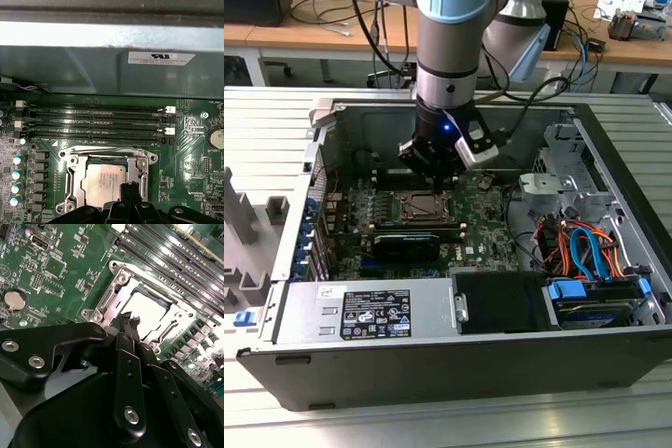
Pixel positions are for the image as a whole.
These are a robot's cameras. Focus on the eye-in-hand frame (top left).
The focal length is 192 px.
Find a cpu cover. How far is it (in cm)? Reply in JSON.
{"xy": [140, 162], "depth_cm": 19.1}
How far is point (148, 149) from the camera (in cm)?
19.7
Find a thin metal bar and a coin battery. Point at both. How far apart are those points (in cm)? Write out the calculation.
Thin metal bar: at (105, 150), depth ≈ 19.5 cm
Coin battery: at (219, 138), depth ≈ 19.1 cm
Offset in the image plane ≈ 11.5 cm
Depth offset = 19.5 - 19.1 = 0.4 cm
Total distance = sqrt(offset in the image plane^2 + depth offset^2) = sqrt(11.5^2 + 0.4^2) = 11.5 cm
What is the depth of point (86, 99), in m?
0.202
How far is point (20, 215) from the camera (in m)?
0.196
